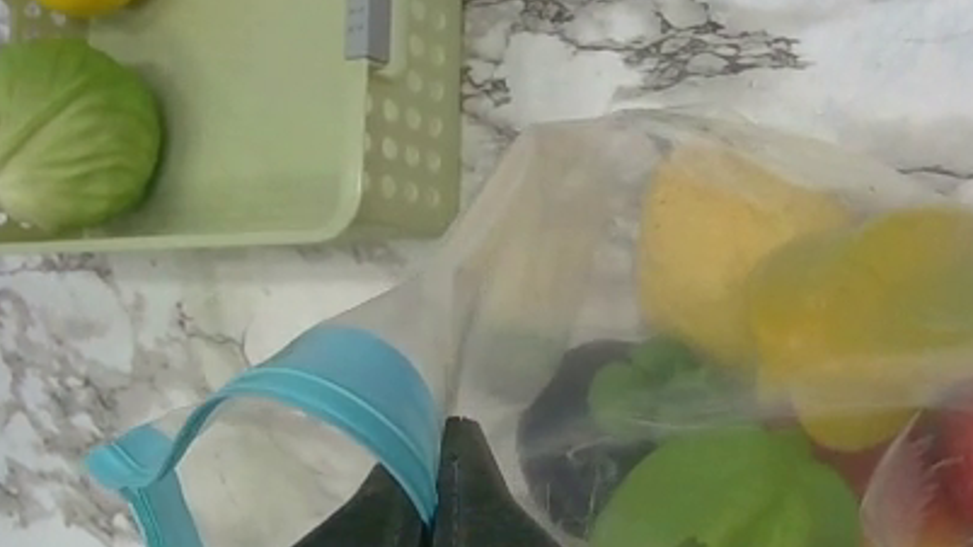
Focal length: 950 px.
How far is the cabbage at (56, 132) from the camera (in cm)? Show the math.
Actual size ≈ 9.3 cm
Endpoints: (19, 219), (93, 48)
Apparent size = √((93 − 19)² + (219 − 48)²) = 186 px
Depth = focal length × actual size / apparent size = 950 × 9.3 / 186 = 47.5 cm
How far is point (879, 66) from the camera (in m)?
0.323
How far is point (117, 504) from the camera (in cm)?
53.9
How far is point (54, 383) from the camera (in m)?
0.573
